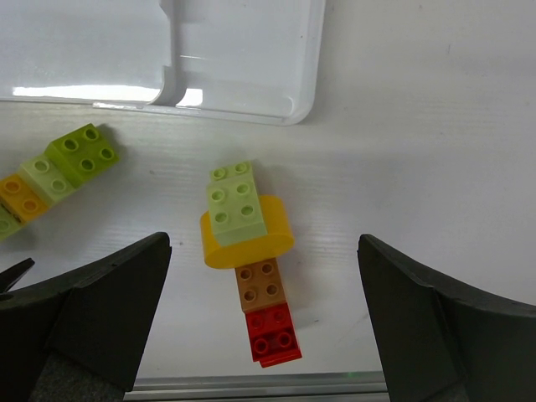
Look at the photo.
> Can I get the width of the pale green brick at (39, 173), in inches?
approximately 0.9 inches
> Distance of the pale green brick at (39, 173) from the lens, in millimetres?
approximately 213 millimetres
